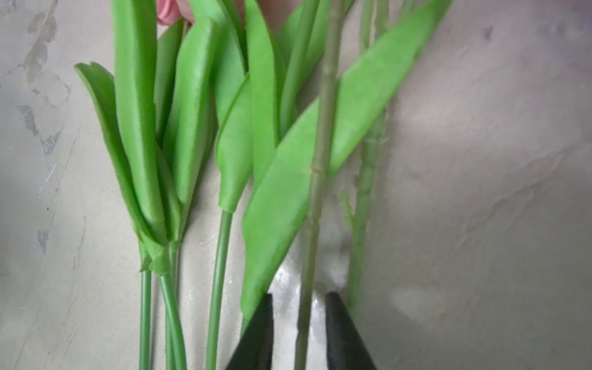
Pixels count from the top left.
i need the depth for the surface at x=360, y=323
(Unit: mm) Estimated at 108 mm.
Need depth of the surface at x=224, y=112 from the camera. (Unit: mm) Roughly 106 mm.
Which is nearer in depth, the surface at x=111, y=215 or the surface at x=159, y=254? The nearer one is the surface at x=159, y=254.
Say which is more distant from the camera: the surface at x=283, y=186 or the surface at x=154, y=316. It would be the surface at x=154, y=316.
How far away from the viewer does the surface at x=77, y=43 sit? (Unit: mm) 185 mm from the camera.
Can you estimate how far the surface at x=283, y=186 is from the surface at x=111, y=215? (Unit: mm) About 152 mm apart.
